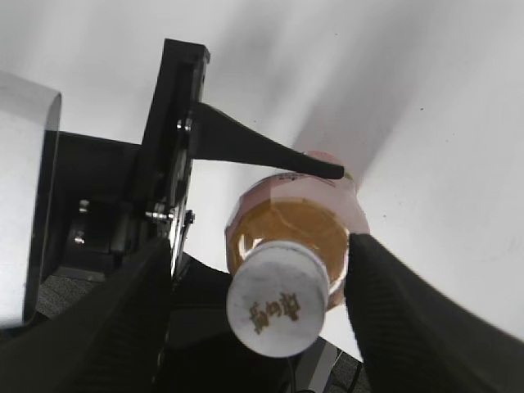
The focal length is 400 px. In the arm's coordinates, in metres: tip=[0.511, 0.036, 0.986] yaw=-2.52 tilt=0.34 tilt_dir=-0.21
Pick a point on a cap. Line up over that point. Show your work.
Cap: at (279, 299)
Where the gripper would land: (260, 265)
Offset right in the image ≈ 0.006 m
Offset up in the image ≈ -0.008 m
Image right, in the arm's axes = (cos(yaw), sin(yaw)) = (cos(-2.52), sin(-2.52)) = (-0.813, -0.582)
Image up, in the arm's axes = (-sin(yaw), cos(yaw)) = (0.582, -0.813)
Move = offset right × image right + offset up × image up = 0.006 × (-0.813, -0.582) + (-0.008) × (0.582, -0.813) = (-0.010, 0.003) m
Goal = tip + move = (0.511, 0.036) + (-0.010, 0.003) = (0.501, 0.039) m
Length of the move = √((-0.010)² + 0.003²) = 0.010 m
Lined up before the move (within 0.02 m)? 0.010 < 0.02, so yes
